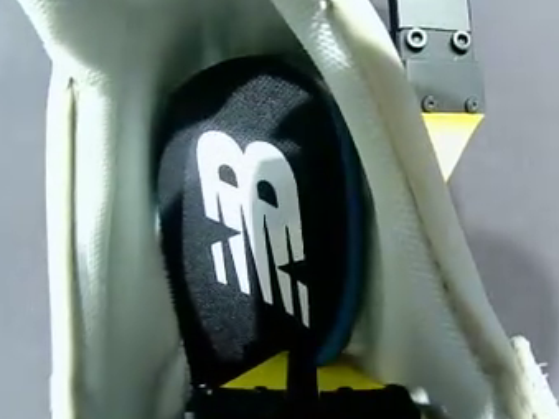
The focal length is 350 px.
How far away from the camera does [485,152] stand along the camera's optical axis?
5.13 inches

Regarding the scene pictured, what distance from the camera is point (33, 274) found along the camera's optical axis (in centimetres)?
15.6

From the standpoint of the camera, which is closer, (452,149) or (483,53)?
(452,149)

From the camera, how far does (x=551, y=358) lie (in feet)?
0.379

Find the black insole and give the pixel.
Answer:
(254, 220)

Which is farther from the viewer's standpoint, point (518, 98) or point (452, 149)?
point (518, 98)

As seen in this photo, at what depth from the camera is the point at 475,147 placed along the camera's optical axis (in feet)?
0.430

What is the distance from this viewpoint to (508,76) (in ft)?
0.431

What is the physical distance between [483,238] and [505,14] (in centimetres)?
12.2

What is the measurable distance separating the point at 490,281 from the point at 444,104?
0.298ft

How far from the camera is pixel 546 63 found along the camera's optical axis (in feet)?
0.423

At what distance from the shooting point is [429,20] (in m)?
0.071

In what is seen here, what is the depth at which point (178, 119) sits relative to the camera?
0.112m

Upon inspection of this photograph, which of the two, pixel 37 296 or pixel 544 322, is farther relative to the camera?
pixel 37 296

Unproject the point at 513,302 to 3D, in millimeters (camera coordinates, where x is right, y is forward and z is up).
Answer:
(100, 122, -40)

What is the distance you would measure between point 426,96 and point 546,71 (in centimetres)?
12.3

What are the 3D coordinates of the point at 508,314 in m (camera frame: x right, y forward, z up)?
(0.098, 0.122, -0.045)
